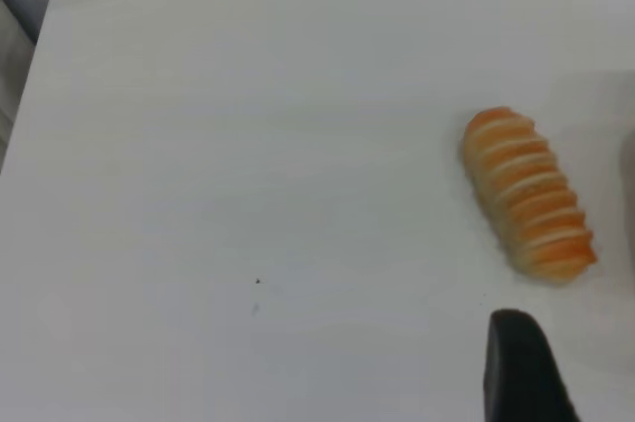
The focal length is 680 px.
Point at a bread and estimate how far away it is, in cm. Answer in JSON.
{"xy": [528, 200], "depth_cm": 49.7}
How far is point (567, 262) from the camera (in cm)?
48.1
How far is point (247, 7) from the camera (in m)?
0.625
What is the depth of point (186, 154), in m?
0.554
